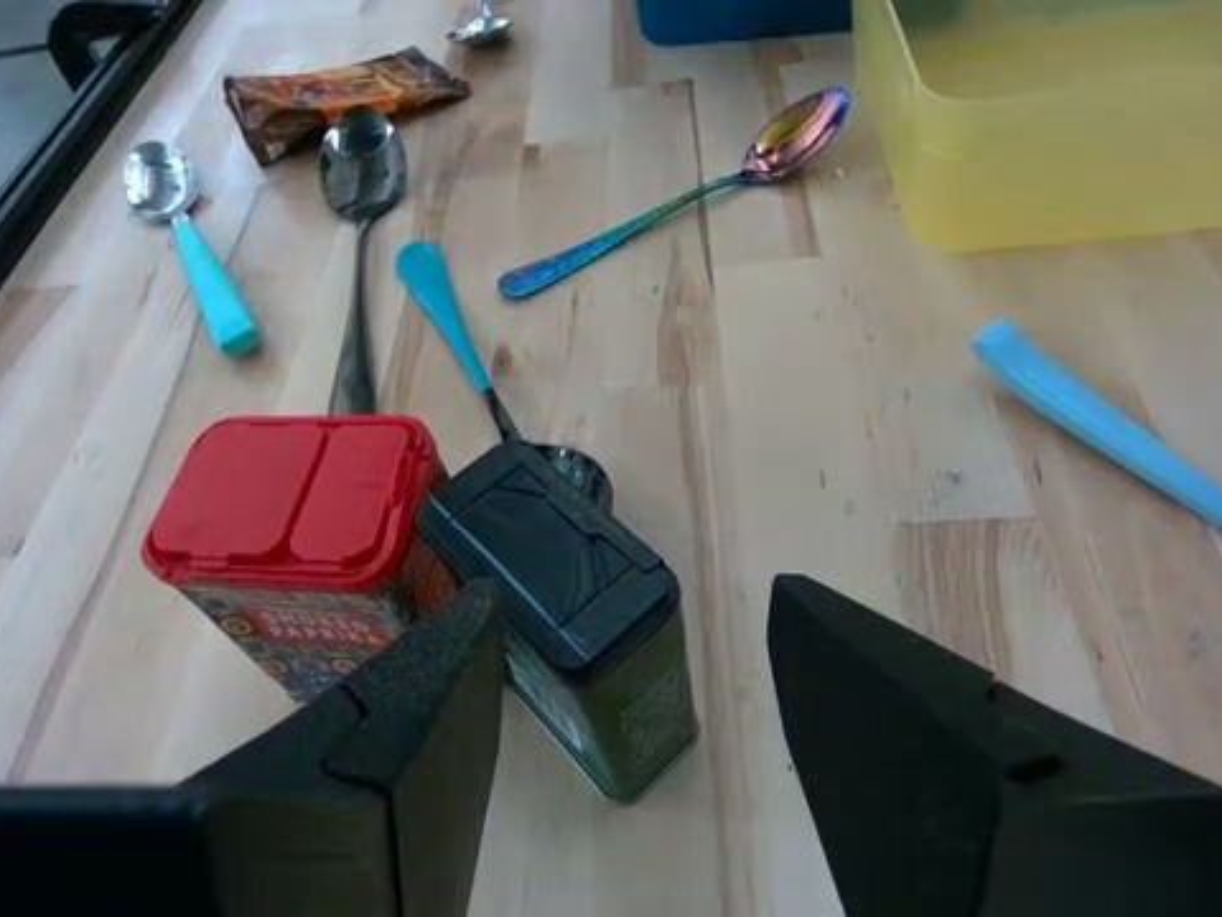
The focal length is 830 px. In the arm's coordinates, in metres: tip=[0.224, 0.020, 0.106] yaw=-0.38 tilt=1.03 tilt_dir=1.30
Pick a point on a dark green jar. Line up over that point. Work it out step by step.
Dark green jar: at (581, 625)
Spot straight below the gripper: (693, 846)
Offset right in the image ≈ -0.014 m
Offset up in the image ≈ 0.020 m
Image right, in the arm's axes = (cos(yaw), sin(yaw)) = (cos(-0.38), sin(-0.38)) = (0.929, -0.371)
Image up, in the arm's axes = (-sin(yaw), cos(yaw)) = (0.371, 0.929)
Move = offset right × image right + offset up × image up = -0.014 × (0.929, -0.371) + 0.020 × (0.371, 0.929) = (-0.006, 0.024) m
New position = tip + move = (0.224, 0.020) + (-0.006, 0.024) = (0.218, 0.044) m
Distance to move = √((-0.006)² + 0.024²) = 0.025 m
Already lined up (within 0.02 m)? 0.025 ≥ 0.02, so no
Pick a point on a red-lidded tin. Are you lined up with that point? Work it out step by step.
Red-lidded tin: at (306, 551)
Spot straight below the gripper: (693, 846)
Offset right in the image ≈ -0.075 m
Offset up in the image ≈ 0.044 m
Image right, in the arm's axes = (cos(yaw), sin(yaw)) = (cos(-0.38), sin(-0.38)) = (0.929, -0.371)
Image up, in the arm's axes = (-sin(yaw), cos(yaw)) = (0.371, 0.929)
Move = offset right × image right + offset up × image up = -0.075 × (0.929, -0.371) + 0.044 × (0.371, 0.929) = (-0.053, 0.069) m
New position = tip + move = (0.224, 0.020) + (-0.053, 0.069) = (0.171, 0.089) m
Distance to move = √((-0.053)² + 0.069²) = 0.087 m
Lined up (within 0.02 m)? 0.087 ≥ 0.02, so no
